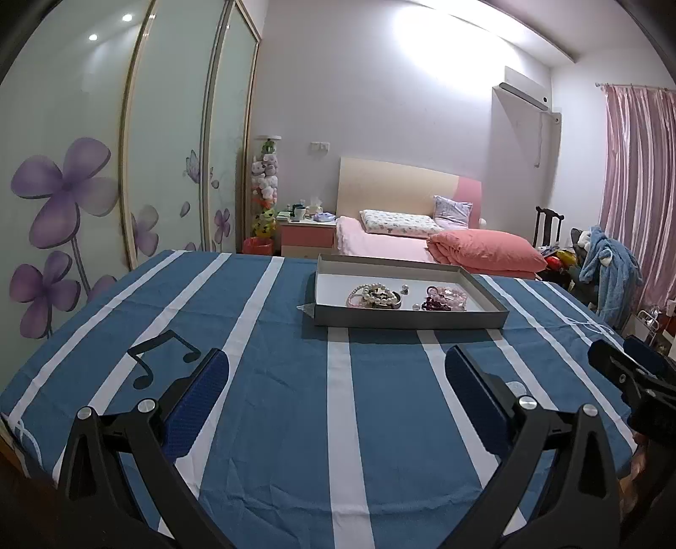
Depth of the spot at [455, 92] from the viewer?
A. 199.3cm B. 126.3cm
A. 199.3cm
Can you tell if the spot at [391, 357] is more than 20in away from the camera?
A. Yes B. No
B. No
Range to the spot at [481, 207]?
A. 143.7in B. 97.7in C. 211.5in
B. 97.7in
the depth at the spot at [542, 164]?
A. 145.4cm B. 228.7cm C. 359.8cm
B. 228.7cm
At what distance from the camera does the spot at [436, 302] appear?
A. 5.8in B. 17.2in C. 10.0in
B. 17.2in
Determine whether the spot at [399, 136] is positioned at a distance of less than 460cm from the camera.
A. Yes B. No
A. Yes
